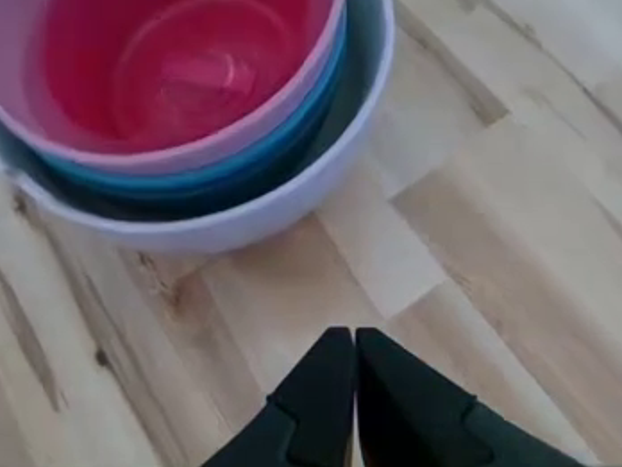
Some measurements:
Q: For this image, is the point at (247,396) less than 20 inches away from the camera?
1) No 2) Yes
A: 2
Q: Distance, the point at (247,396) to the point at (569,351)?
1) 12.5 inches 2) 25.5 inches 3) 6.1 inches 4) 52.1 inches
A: 3
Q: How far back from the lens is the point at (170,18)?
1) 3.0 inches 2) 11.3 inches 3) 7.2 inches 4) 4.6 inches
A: 2
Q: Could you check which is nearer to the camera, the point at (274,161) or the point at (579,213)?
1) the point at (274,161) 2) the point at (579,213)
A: 1
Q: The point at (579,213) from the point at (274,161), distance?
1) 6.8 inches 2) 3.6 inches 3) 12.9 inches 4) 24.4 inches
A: 1
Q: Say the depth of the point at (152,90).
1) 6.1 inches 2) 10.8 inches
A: 2
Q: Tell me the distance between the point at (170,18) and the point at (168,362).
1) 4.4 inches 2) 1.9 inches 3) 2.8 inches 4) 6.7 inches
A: 4
